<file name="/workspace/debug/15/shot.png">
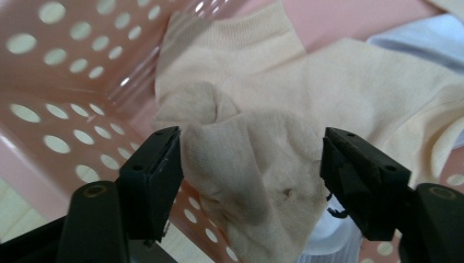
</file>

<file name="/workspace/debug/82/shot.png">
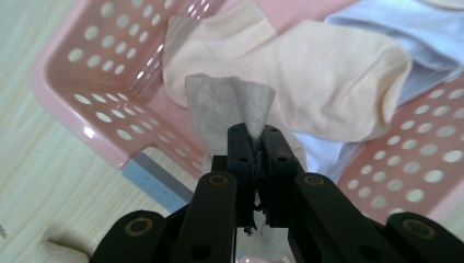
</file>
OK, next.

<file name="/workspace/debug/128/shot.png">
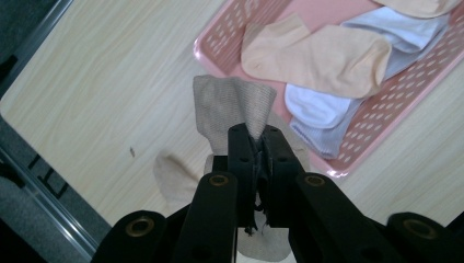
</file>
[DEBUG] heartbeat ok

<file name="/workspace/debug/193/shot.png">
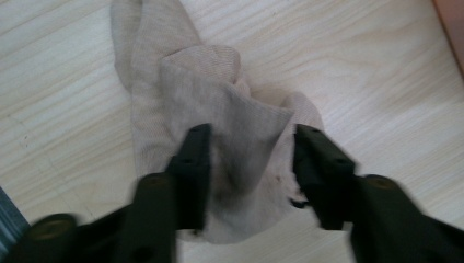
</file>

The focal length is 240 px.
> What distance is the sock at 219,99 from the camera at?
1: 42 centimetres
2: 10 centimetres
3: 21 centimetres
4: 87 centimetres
2
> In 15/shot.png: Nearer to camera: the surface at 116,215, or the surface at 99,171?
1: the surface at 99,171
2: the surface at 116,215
2
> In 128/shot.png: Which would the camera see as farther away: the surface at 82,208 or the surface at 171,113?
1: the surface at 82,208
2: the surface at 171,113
1
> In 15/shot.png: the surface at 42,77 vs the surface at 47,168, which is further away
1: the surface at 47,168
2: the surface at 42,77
2
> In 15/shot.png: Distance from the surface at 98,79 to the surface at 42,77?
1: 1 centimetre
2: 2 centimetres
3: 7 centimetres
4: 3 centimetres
4
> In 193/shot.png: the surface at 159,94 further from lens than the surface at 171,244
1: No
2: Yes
2
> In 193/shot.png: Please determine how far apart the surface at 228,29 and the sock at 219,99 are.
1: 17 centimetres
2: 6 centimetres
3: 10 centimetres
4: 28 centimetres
2
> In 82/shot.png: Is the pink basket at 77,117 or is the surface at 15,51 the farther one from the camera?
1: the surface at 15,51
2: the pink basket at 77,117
1
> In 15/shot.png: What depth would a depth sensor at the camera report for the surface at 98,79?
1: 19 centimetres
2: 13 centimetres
2
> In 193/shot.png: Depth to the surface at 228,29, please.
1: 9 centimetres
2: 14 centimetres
2
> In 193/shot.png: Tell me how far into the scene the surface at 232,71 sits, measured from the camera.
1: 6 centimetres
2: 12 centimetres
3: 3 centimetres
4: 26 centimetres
2
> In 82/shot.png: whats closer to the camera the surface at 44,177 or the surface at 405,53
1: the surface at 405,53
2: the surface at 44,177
1
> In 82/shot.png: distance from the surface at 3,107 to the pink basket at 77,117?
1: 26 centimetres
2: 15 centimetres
2
